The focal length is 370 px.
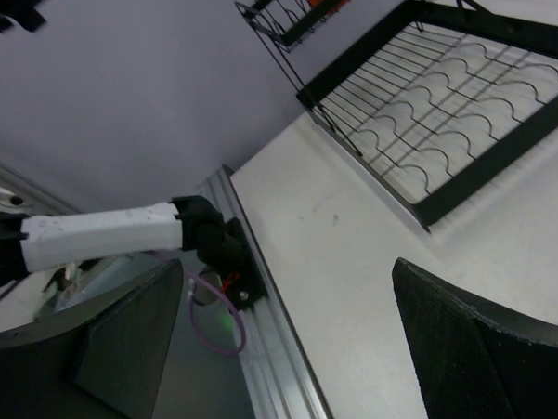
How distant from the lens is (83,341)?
0.080 m

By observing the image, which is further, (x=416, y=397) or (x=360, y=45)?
(x=360, y=45)

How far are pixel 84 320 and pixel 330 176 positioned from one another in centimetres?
57.0

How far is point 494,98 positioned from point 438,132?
8.3 cm

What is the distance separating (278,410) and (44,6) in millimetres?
705

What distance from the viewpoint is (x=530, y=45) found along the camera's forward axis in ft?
1.605

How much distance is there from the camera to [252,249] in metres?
0.640

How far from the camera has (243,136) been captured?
0.833m

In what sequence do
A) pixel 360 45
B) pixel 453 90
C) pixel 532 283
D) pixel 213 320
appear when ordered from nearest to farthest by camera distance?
pixel 532 283
pixel 453 90
pixel 213 320
pixel 360 45

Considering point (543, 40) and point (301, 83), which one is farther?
point (301, 83)

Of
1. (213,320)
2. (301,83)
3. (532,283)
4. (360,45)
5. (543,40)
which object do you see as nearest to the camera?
(532,283)

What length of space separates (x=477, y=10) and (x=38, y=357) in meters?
0.673

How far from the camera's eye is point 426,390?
0.112 metres

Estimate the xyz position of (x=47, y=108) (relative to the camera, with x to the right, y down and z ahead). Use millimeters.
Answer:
(-427, -187, 679)

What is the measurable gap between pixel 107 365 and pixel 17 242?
430mm

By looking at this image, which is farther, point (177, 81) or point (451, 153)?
point (177, 81)

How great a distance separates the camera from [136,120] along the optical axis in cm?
74.1

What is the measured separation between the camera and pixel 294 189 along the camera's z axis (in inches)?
26.47

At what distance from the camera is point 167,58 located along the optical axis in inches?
27.33

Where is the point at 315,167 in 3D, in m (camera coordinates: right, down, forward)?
(0.066, -0.077, 0.669)

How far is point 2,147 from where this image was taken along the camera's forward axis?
2.276 ft

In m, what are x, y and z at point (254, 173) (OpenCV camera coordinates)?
(-0.051, -0.077, 0.781)

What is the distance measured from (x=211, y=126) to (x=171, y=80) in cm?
12.6
